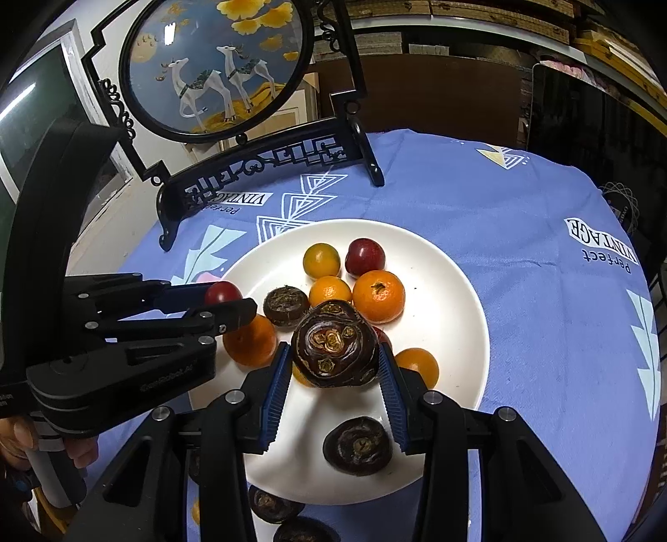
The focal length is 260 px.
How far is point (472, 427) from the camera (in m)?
0.065
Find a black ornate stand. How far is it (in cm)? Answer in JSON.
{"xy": [337, 140], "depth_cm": 36.4}
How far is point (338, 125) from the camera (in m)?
0.342
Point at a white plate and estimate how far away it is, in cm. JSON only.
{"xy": [443, 319], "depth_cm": 20.2}
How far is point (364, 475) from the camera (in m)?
0.136
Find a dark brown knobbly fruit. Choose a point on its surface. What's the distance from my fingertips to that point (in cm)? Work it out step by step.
Where the fingertips would meet: at (337, 354), depth ≈ 12.9 cm
Dark brown knobbly fruit: at (334, 345), depth ≈ 11.1 cm
Ahead = object depth − fingertip depth = 11.1 − 12.9 = -1.8 cm
Right of the fingertips ≈ -0.1 cm
Down from the fingertips ≈ -0.9 cm
Distance = √(ahead² + right² + down²) = √((-1.8)² + (-0.1)² + (-0.9)²) = 2.0 cm
